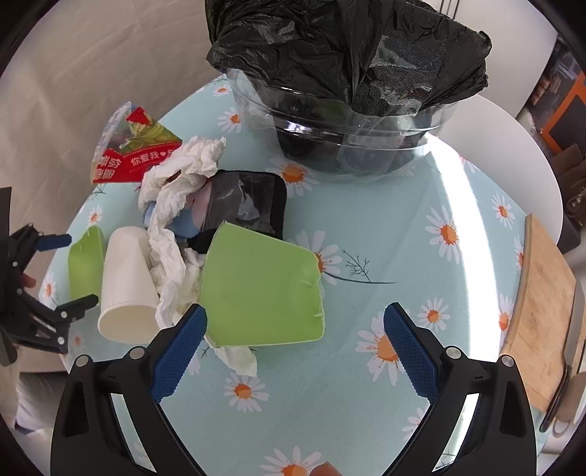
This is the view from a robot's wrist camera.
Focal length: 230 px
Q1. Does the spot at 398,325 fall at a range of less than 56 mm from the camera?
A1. No

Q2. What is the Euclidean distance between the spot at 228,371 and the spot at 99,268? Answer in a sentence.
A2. Taking depth into account, the spot at 228,371 and the spot at 99,268 are 176 mm apart.

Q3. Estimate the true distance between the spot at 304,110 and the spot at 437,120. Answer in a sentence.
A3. The actual distance between the spot at 304,110 and the spot at 437,120 is close to 108 mm.

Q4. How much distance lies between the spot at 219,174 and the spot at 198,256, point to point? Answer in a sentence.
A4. The vector from the spot at 219,174 to the spot at 198,256 has a length of 70 mm.

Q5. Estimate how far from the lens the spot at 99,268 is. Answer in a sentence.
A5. From the viewpoint of this photo, the spot at 99,268 is 178 mm away.

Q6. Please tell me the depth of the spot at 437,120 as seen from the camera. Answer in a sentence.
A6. The range from the camera to the spot at 437,120 is 133 mm.

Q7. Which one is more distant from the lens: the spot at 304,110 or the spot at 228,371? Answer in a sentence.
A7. Looking at the spot at 304,110 and the spot at 228,371, the one further back is the spot at 228,371.

